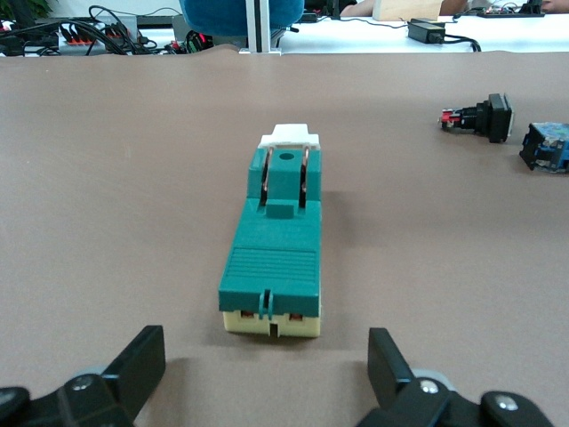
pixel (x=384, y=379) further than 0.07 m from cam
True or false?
true
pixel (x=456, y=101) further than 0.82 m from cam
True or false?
false
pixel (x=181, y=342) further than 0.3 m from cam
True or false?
false
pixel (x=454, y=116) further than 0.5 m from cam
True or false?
false
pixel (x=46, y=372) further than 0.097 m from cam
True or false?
true
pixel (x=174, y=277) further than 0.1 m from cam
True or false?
true
